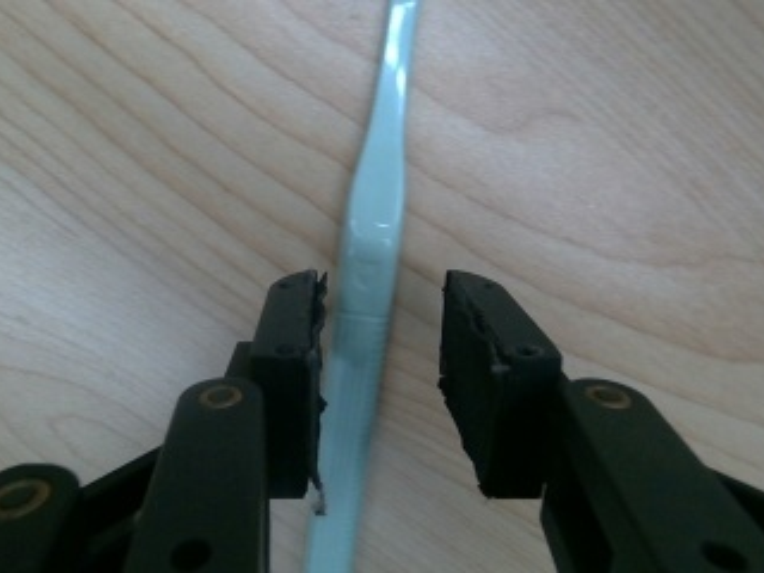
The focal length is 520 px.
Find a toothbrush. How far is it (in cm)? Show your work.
Pixel: (368, 297)
Edge pixels: (337, 283), (394, 290)
Span in the image = sqrt((394 - 337)^2 + (290 - 283)^2) = 57 px
Real span: about 1.3 cm
Depth = focal length * real span / span in the image = 520 * 1.3 / 57 = 11.9 cm
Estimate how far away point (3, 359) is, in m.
0.125
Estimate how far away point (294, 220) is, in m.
0.116
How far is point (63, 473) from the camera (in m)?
0.060
